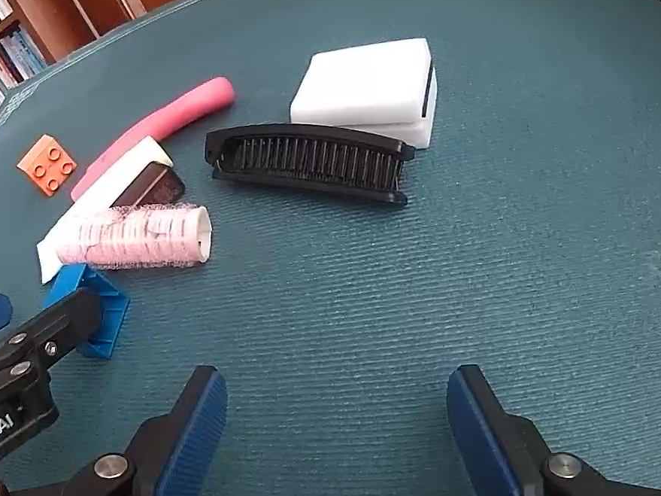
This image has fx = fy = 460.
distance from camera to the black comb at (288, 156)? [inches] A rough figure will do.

8 in.

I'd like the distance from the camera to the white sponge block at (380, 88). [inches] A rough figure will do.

7 in.

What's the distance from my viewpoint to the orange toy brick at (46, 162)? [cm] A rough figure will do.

27 cm.

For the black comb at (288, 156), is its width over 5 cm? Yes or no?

No.

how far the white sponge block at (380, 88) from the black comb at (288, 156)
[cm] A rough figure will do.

5 cm.

